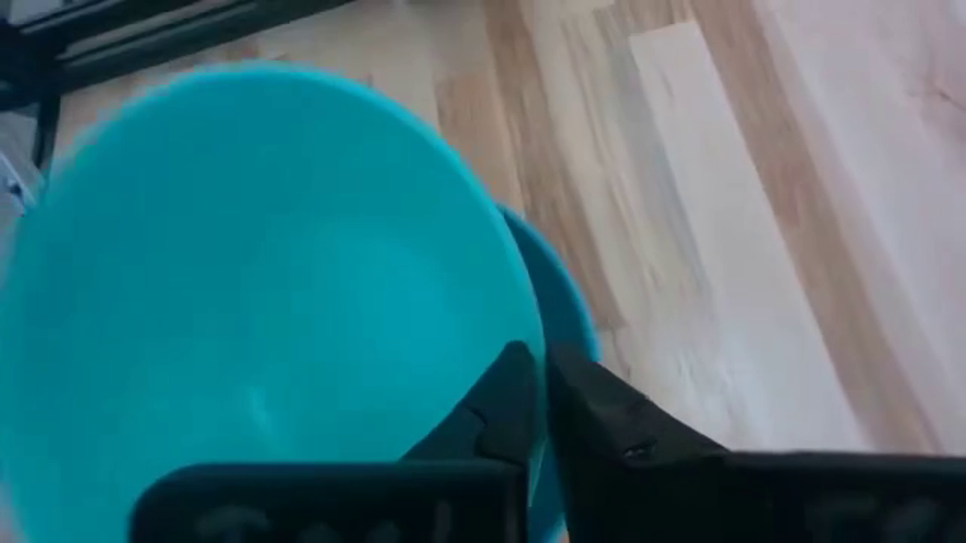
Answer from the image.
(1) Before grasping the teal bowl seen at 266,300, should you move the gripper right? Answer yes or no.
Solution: No
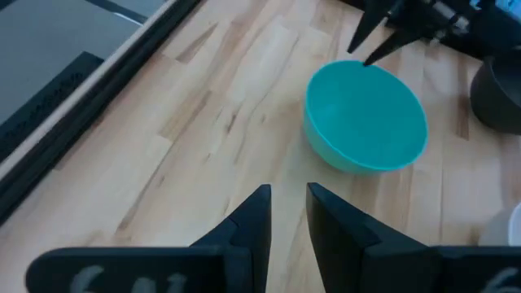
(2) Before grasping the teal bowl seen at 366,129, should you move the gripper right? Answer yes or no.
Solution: Yes
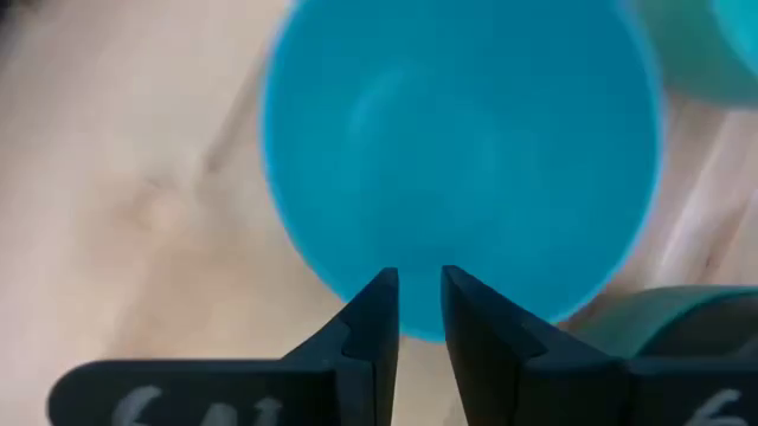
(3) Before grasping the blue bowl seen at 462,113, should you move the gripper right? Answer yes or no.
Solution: Yes
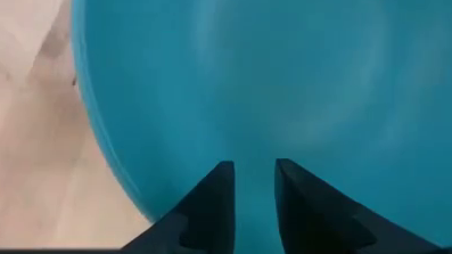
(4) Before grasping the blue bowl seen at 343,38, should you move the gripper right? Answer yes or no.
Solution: Yes
